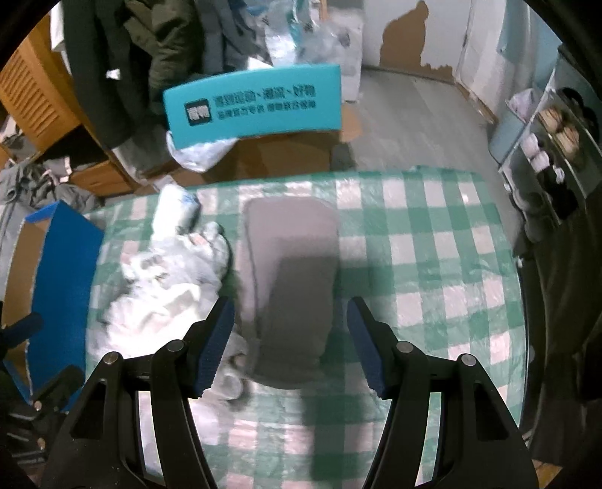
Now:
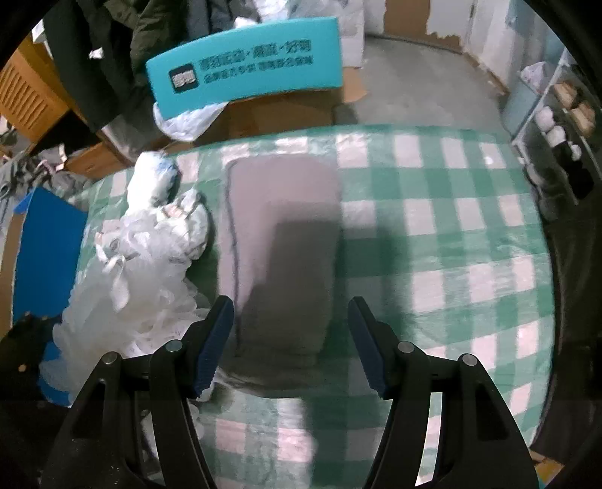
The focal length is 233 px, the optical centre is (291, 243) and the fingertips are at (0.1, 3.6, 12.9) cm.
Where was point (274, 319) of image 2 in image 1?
[287, 329]
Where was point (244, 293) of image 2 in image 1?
[260, 307]
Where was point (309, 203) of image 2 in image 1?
[313, 239]
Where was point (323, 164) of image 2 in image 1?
[325, 206]
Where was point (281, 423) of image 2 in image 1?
[288, 420]
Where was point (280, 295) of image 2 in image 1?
[292, 310]
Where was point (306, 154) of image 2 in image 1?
[311, 196]
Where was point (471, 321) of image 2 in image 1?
[447, 333]
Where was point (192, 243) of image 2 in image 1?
[216, 267]
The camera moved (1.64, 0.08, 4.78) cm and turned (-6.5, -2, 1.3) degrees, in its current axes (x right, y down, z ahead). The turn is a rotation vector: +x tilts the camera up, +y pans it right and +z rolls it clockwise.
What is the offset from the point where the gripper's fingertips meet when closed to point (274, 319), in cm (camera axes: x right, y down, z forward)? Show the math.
Same point in image 1: (287, 329)
Lens distortion: small
With the camera's turn undone = (287, 329) rotated by (6.5, 2, -1.3) degrees = (297, 300)
Disparity in x = 297 - 274 = 23 px
Pixels from centre = 297 - 291 = 6 px
Depth = (focal length * move right - pixels from centre * move ahead) / disparity = (233 * 1.64 - 6 * 4.78) / 23 = (382.12 - 28.68) / 23 = 353.44 / 23 = 15.4 cm
Right of the camera ~ -1.2 cm
Down from the camera ~ 5.2 cm
From the fingertips = (right, down, depth) - fingertips = (-1.2, 5.2, 15.4) - (0.1, 3.6, 12.9) = (-1.3, 1.6, 2.5) cm
Would closing now pinch that exact spot? no
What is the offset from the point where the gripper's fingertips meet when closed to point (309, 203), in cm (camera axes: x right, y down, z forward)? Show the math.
Same point in image 1: (313, 239)
Lens distortion: small
With the camera's turn undone = (313, 239) rotated by (6.5, 2, -1.3) degrees = (321, 212)
Disparity in x = 321 - 309 = 12 px
Pixels from centre = 321 - 291 = 30 px
Depth = (focal length * move right - pixels from centre * move ahead) / disparity = (233 * 1.64 - 30 * 4.78) / 12 = (382.12 - 143.4) / 12 = 238.72 / 12 = 19.9 cm
Right of the camera = (x - centre x) * depth / focal length = (309 - 291) * 19.9 / 233 = 1.5 cm
Down from the camera = (y - centre y) * depth / focal length = (203 - 243) * 19.9 / 233 = -3.4 cm
From the fingertips = (right, down, depth) - fingertips = (1.5, -3.4, 19.9) - (0.1, 3.6, 12.9) = (1.4, -7.0, 7.0) cm
Would closing now pinch that exact spot? no
